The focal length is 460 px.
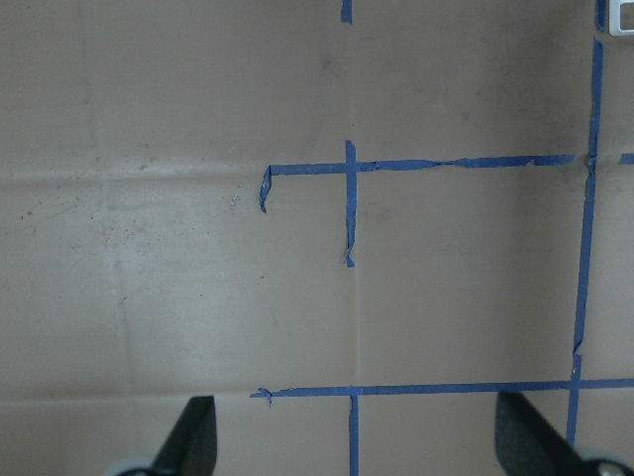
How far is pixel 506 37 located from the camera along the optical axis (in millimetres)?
436

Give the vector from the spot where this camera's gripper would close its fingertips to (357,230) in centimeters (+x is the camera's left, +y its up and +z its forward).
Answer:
(-2.7, 6.5, 31.1)

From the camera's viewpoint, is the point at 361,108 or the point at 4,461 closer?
the point at 361,108

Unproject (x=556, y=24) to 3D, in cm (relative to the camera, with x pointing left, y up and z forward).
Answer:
(-22.4, 20.2, 43.4)

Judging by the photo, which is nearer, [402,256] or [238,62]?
[238,62]

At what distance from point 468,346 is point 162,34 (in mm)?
440

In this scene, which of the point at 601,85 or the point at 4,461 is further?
the point at 4,461

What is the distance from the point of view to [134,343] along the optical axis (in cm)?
49.5

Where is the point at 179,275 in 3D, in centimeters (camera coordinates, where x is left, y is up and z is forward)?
(14.5, -3.9, 48.1)

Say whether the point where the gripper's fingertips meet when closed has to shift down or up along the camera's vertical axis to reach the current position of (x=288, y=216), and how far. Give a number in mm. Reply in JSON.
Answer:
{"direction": "up", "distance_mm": 79}

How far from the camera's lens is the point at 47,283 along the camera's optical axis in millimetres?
483

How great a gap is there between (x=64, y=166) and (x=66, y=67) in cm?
9.5

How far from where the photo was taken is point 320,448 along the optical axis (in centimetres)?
51.7

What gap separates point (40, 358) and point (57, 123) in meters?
0.252

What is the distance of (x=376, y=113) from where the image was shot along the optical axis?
0.450 meters

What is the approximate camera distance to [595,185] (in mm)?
461

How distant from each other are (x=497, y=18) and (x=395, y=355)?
1.147ft

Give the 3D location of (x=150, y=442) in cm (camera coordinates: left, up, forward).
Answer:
(19.0, -23.0, 51.7)

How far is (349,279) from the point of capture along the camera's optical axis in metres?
0.480

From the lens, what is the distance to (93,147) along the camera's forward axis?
457 millimetres

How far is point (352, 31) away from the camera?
436mm

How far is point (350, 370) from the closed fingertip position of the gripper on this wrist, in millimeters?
350

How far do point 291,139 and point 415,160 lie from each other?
12.4 cm

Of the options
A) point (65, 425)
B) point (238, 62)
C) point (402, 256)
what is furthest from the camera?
point (65, 425)

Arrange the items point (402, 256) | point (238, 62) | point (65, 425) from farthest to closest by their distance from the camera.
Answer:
point (65, 425) → point (402, 256) → point (238, 62)

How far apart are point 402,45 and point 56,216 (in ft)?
1.262

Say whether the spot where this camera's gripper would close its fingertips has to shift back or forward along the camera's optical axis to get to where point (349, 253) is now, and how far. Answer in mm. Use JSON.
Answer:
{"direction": "forward", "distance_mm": 315}
